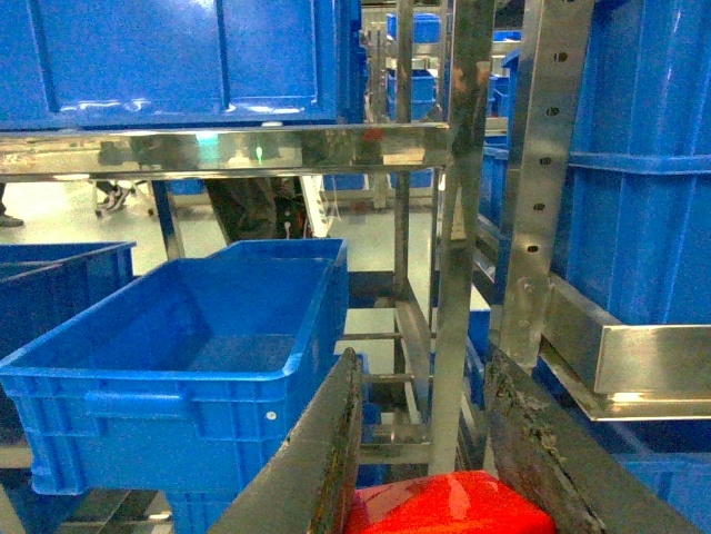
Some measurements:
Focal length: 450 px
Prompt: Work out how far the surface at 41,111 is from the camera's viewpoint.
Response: 47.9 cm

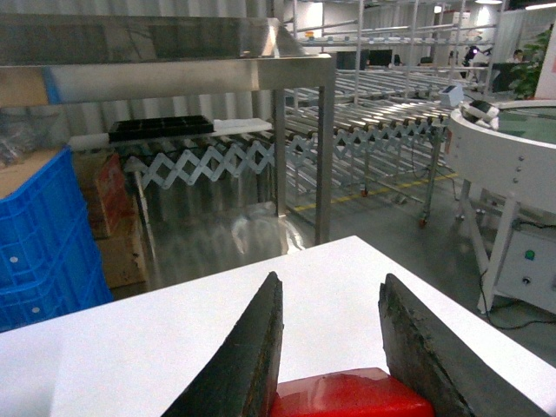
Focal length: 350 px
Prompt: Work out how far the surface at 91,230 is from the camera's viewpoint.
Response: 104.0 cm

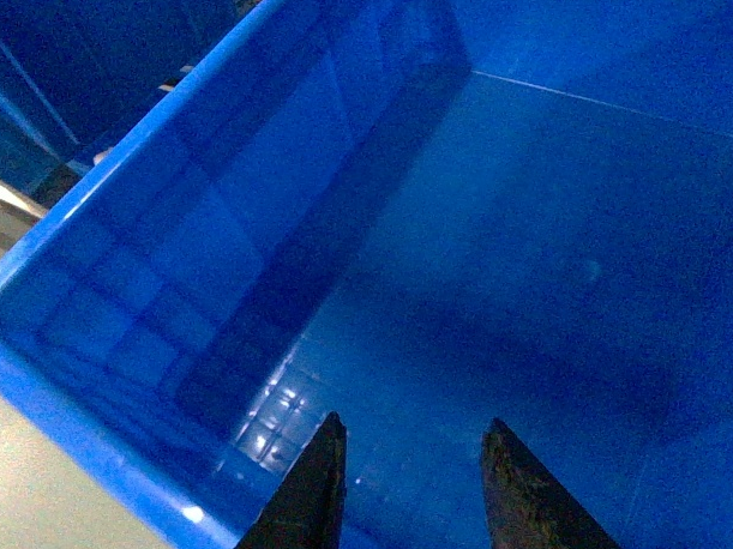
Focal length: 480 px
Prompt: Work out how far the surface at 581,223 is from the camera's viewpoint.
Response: 36.8 cm

